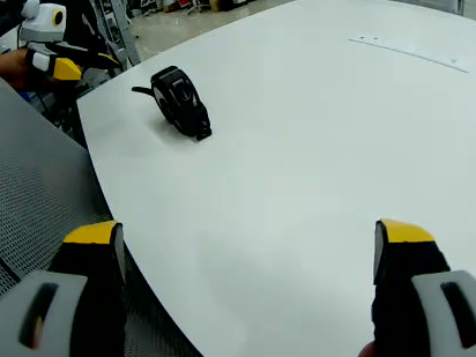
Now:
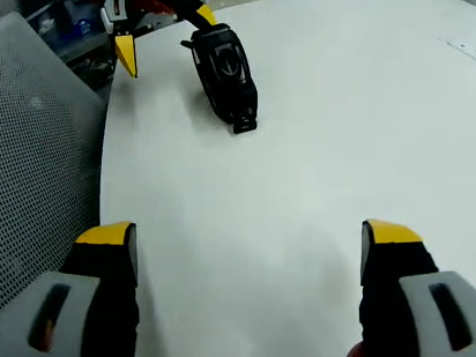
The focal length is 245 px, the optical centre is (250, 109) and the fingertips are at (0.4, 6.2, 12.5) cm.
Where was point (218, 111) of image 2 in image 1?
[182, 128]
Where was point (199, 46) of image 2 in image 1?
[160, 85]
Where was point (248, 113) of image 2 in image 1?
[203, 124]
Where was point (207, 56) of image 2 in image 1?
[167, 90]
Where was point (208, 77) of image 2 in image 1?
[169, 105]
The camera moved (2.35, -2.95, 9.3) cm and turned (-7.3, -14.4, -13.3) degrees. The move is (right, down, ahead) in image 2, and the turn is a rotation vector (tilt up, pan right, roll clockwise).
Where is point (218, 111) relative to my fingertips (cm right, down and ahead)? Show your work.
Match in image 1: (182, 128)
Lens distortion: too large to triangulate
Depth ≈ 24.7 cm
Right of the camera = (x − centre x) × depth ÷ focal length = (218 − 250) × 24.7 ÷ 245 = -3.2 cm
Down from the camera = (y − centre y) × depth ÷ focal length = (111 − 109) × 24.7 ÷ 245 = 0.2 cm
From the fingertips = (right, down, depth) − fingertips = (-3.2, 0.2, 24.7) − (0.4, 6.2, 12.5) = (-3.6, -6.0, 12.2) cm
Between the fingers? no
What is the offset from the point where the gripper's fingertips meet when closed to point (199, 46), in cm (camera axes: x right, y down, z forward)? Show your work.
Match in image 1: (160, 85)
Lens distortion: too large to triangulate
Depth ≈ 23.2 cm
Right of the camera ≈ -5.0 cm
Down from the camera ≈ -6.1 cm
From the fingertips = (right, down, depth) − fingertips = (-5.0, -6.1, 23.2) − (0.4, 6.2, 12.5) = (-5.4, -12.3, 10.7) cm
Between the fingers? no
